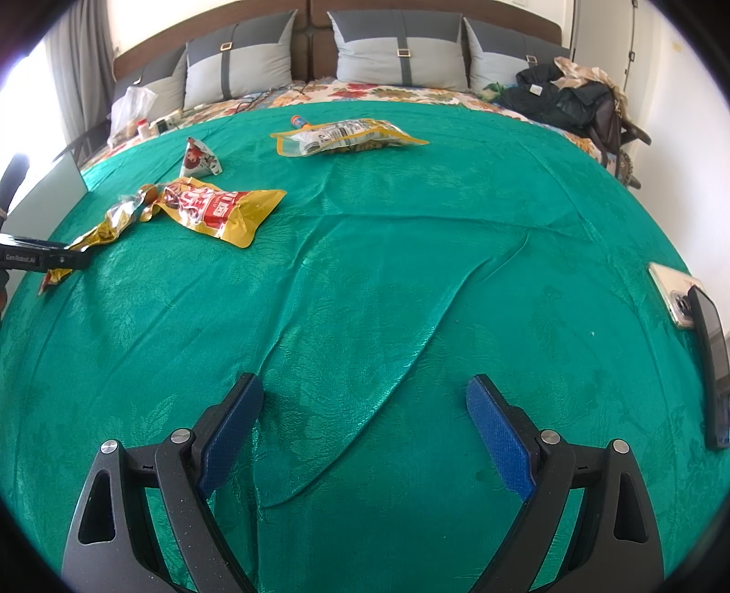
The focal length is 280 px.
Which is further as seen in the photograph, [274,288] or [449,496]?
[274,288]

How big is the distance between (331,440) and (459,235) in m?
0.14

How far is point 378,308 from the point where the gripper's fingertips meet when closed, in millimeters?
36

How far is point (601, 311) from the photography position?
13.5 centimetres

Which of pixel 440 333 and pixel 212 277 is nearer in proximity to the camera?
pixel 440 333

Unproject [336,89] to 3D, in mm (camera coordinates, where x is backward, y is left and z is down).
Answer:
(-823, 94, -793)

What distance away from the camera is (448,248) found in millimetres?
167

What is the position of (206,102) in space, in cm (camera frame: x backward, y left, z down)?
(-89.7, 70.6, -91.2)

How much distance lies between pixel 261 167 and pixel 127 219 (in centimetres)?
14.7

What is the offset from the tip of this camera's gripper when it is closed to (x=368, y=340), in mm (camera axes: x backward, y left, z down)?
(-1, -2, -19)

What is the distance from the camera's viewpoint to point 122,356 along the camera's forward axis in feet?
0.40

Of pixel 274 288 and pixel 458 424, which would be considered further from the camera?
pixel 274 288

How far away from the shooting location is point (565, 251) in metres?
0.17

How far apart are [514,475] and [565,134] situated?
3.613ft

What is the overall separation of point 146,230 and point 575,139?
1.16m

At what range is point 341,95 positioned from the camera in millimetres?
744

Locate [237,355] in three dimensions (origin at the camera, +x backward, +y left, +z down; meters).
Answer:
(-0.126, 0.060, 0.026)

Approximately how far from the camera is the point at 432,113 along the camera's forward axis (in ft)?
1.20

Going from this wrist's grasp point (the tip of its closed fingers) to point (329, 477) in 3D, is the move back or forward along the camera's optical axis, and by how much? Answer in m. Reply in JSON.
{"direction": "back", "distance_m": 0.036}

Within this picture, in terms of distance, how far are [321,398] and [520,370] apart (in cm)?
9.4

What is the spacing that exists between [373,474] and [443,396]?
4.4 centimetres

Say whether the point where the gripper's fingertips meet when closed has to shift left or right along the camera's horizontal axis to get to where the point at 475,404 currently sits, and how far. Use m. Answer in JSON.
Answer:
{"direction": "right", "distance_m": 0.044}

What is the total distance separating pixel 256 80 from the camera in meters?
0.85

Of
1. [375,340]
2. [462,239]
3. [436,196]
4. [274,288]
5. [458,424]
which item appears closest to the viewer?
[458,424]

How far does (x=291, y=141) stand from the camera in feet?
0.78

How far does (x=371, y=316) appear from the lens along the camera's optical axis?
0.14 m

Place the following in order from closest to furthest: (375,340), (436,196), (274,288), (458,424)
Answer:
(458,424) → (375,340) → (274,288) → (436,196)
